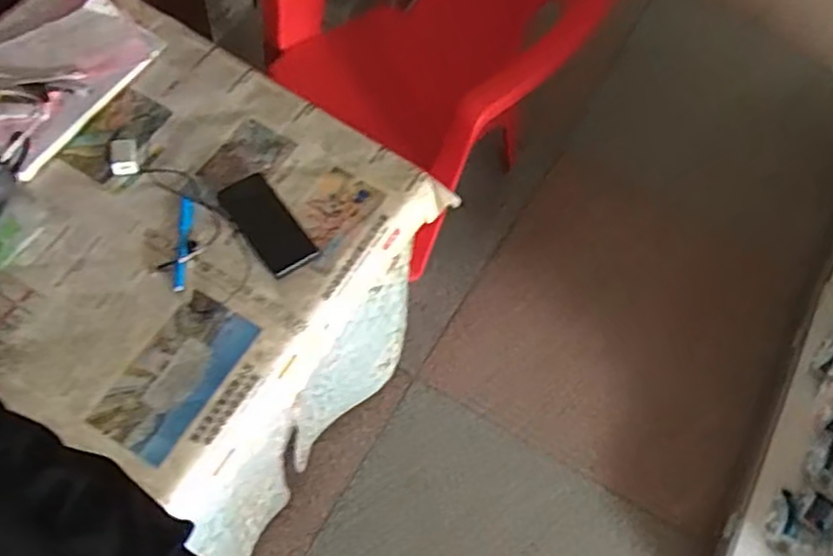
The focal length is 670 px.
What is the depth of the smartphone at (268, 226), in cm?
90.9
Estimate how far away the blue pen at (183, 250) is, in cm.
89.0
